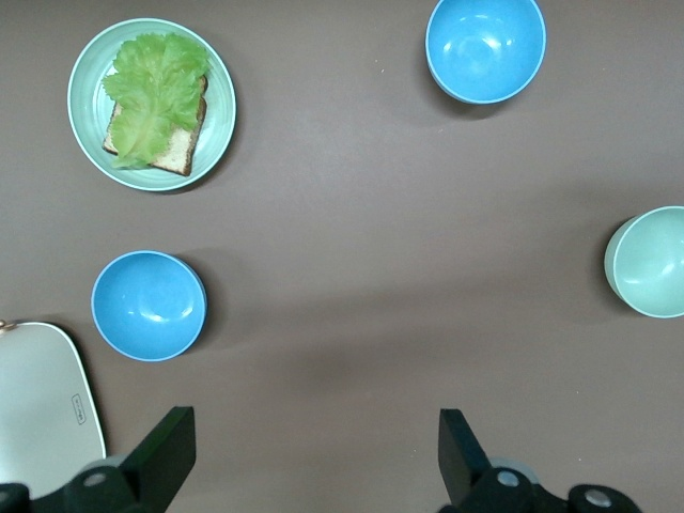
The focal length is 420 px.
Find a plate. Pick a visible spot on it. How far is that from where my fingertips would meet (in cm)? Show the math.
Where the fingertips would meet: at (319, 417), depth: about 16.4 cm
Plate: at (89, 104), depth: about 49.4 cm
Ahead = object depth - fingertip depth = 49.4 - 16.4 = 33.0 cm
Right of the fingertips: about -29.8 cm
Down from the fingertips: about -25.1 cm
Distance = sqrt(ahead^2 + right^2 + down^2) = sqrt(33.0^2 + (-29.8)^2 + (-25.1)^2) = 51.1 cm
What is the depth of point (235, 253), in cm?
53.1
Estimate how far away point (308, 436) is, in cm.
56.2
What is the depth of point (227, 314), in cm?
54.1
